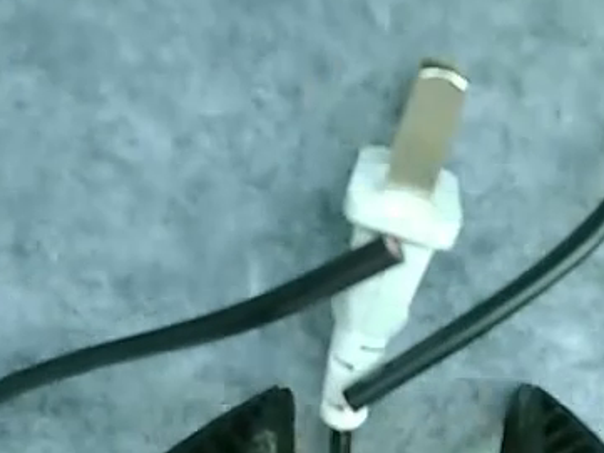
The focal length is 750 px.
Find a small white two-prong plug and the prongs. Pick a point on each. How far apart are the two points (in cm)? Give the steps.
Small white two-prong plug: pixel (395, 228), depth ≈ 10.7 cm
Prongs: pixel (429, 129), depth ≈ 10.6 cm
Offset across the image ≈ 1.5 cm
Depth offset = 10.7 − 10.6 = 0.1 cm
Distance = √(offset across the image² + depth offset²) = √(1.5² + 0.1²) = 1.5 cm
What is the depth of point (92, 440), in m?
0.128
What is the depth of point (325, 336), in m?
0.121
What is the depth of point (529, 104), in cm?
10.8
